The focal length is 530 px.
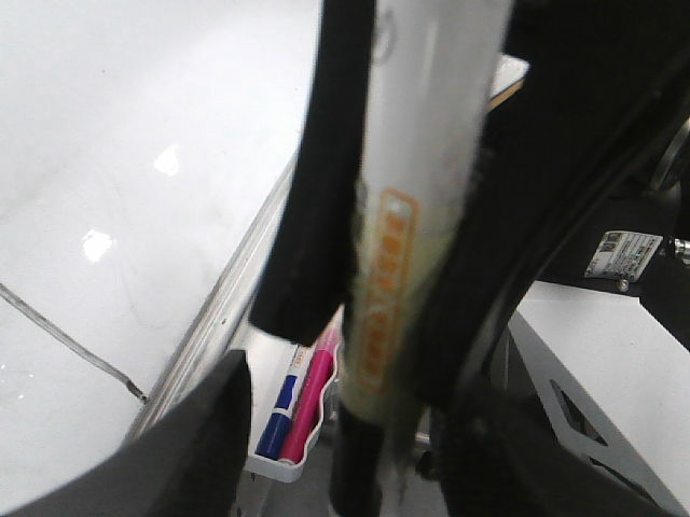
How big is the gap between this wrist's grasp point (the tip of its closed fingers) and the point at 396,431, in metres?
0.025

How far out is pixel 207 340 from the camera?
0.253 metres

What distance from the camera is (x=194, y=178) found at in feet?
0.948

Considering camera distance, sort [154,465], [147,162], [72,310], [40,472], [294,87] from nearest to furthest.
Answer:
[154,465] < [40,472] < [72,310] < [147,162] < [294,87]

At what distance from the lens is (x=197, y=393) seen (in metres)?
0.091

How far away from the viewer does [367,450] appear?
9.6 centimetres

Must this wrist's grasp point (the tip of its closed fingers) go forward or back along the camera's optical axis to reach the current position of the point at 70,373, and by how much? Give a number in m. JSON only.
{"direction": "forward", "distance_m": 0.090}

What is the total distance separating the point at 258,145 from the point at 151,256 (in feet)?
0.381

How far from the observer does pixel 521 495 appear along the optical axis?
69mm

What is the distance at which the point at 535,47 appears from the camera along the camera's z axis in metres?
0.072

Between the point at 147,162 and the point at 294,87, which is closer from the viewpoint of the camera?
the point at 147,162

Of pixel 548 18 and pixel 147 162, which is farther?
pixel 147 162

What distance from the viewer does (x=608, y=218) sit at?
0.382 metres

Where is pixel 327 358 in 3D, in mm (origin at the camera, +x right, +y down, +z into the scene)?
(-15, 100, 439)

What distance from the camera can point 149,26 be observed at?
0.304 meters

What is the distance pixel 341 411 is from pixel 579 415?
0.393m

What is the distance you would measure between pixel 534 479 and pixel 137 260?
0.214m

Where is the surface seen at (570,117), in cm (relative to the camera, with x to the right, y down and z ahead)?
(2.9, -1.5, 6.9)

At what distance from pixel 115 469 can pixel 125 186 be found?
0.207 metres

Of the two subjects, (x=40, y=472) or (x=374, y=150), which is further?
(x=40, y=472)

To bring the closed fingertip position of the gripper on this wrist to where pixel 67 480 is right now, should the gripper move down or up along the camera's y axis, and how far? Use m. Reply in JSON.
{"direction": "down", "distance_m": 0.055}

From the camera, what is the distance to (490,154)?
2.83 inches

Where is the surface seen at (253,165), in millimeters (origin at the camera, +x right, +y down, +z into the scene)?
(-57, -44, 329)

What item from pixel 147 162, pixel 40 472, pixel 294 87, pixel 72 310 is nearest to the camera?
pixel 40 472

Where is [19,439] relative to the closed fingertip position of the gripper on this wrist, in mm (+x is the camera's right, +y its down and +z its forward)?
(-113, 38, 70)

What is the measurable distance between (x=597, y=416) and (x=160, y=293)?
0.338m

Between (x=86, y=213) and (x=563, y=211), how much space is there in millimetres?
217
